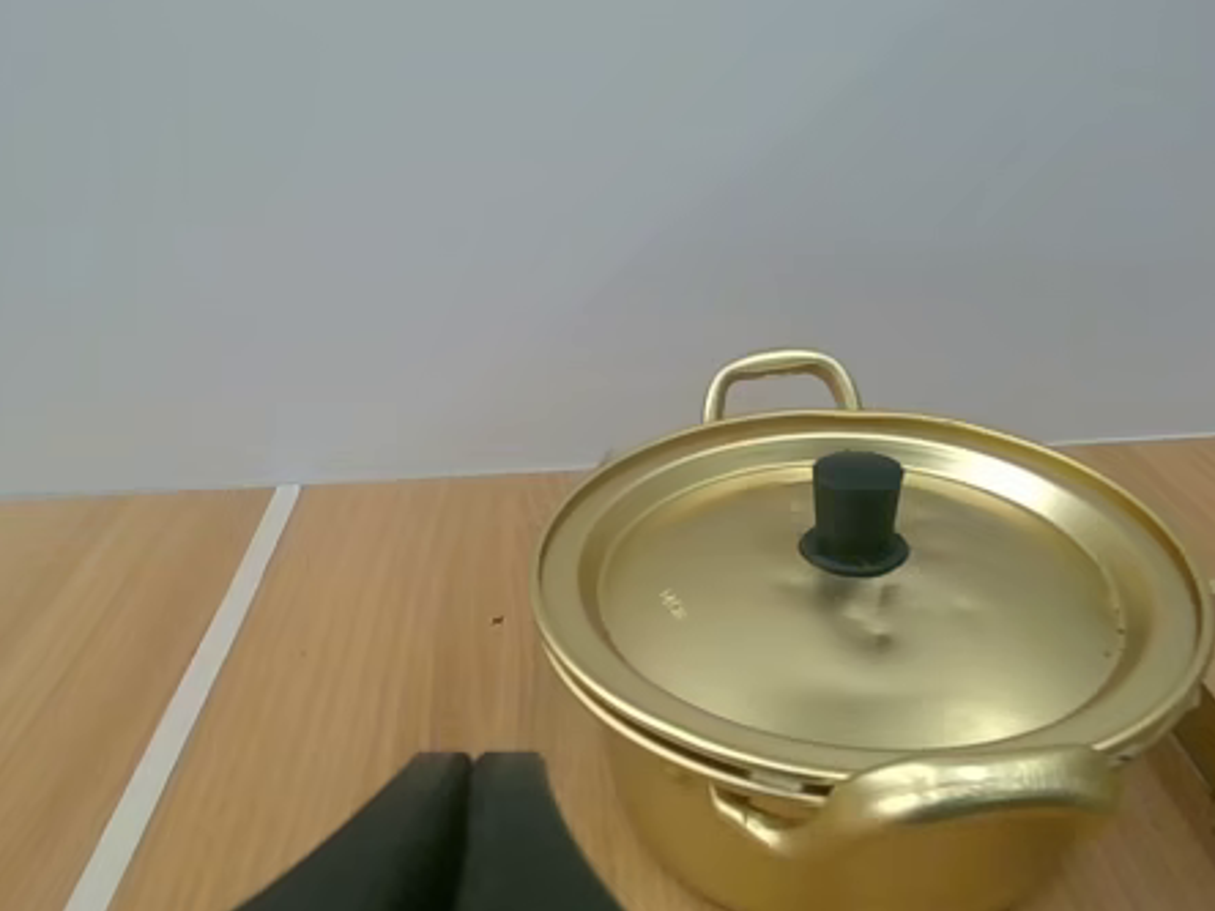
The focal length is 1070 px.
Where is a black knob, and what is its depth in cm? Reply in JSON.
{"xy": [857, 510], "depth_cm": 26.4}
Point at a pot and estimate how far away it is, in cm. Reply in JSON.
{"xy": [874, 822], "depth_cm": 20.6}
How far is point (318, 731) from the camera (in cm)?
34.7
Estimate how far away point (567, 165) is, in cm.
42.0
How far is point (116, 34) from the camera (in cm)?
39.3
